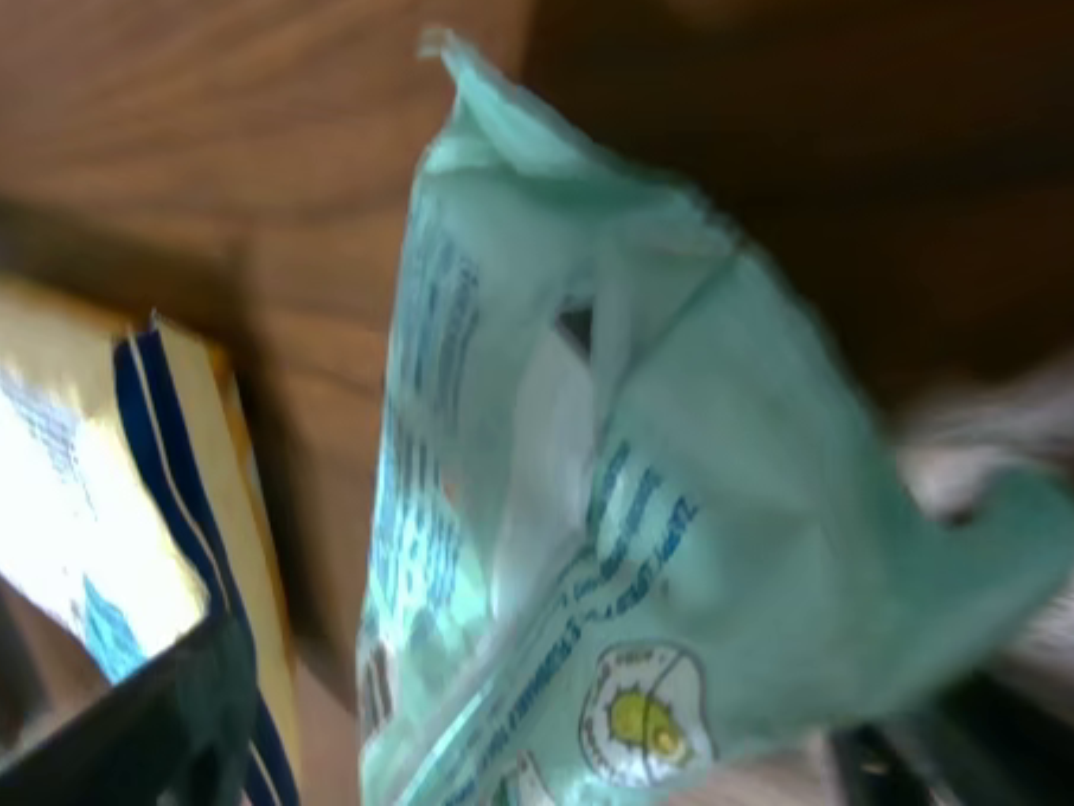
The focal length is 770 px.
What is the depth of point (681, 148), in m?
0.09
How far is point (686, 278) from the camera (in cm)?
6.9
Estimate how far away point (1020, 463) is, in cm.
7.4
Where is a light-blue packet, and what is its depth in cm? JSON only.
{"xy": [672, 591], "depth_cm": 6.6}
